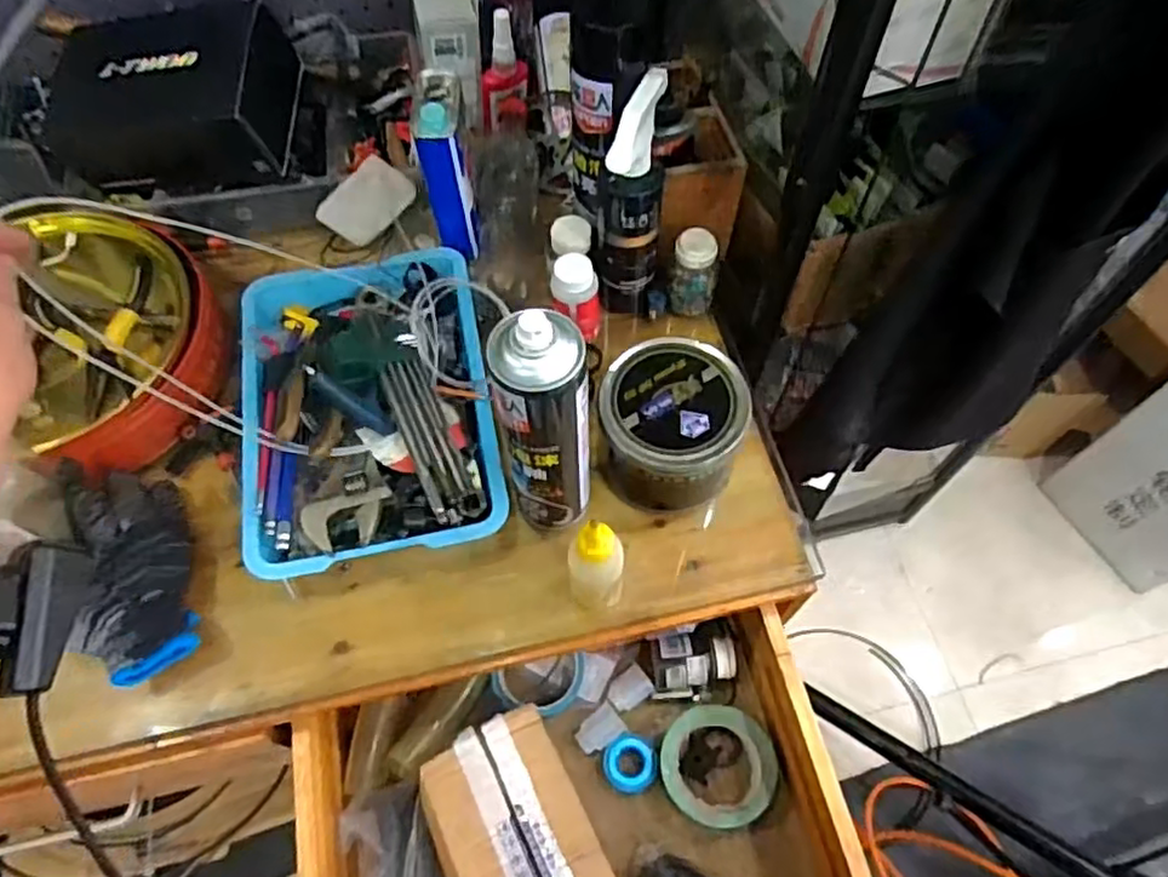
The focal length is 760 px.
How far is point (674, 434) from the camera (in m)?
0.61
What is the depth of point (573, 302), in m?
0.70
